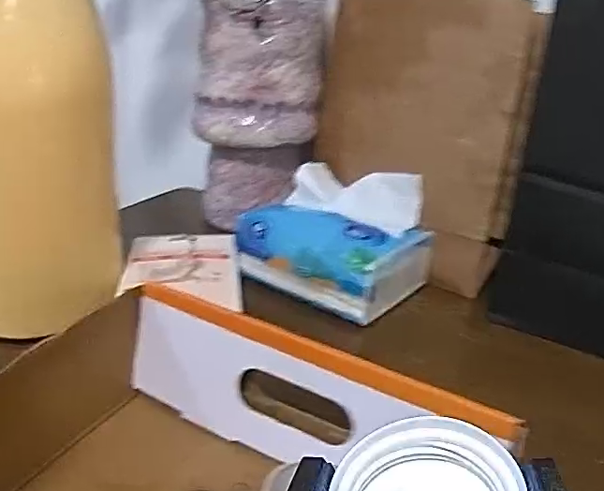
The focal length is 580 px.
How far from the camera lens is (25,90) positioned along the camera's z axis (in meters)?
0.333

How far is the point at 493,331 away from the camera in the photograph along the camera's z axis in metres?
0.427

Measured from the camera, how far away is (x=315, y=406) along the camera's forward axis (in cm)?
29.3

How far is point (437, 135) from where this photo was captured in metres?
0.473

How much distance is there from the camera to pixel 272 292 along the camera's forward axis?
470 millimetres

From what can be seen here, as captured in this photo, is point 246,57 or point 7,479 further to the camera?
point 246,57

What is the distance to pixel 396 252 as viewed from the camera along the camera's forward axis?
1.421 feet

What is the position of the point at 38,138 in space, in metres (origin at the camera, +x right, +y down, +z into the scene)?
(-0.175, -0.073, 0.347)

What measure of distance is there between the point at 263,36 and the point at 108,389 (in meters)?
0.334

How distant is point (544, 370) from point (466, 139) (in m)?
0.199

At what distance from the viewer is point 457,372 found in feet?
1.226

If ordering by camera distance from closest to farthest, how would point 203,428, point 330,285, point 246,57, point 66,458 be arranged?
point 66,458 → point 203,428 → point 330,285 → point 246,57

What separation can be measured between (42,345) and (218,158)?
33.6 centimetres

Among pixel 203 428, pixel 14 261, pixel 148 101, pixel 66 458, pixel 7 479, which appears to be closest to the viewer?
pixel 7 479

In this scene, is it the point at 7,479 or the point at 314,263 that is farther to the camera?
the point at 314,263

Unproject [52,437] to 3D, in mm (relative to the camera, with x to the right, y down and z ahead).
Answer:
(-139, 96, 278)

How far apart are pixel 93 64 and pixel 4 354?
20.7 cm

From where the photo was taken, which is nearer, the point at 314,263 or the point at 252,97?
the point at 314,263

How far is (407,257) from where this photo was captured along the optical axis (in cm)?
45.1

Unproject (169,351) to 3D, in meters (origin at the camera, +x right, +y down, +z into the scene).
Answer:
(-0.076, 0.057, 0.314)

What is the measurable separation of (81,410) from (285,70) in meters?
0.348

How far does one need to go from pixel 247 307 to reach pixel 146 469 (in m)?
0.183

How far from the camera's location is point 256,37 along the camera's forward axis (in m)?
0.498
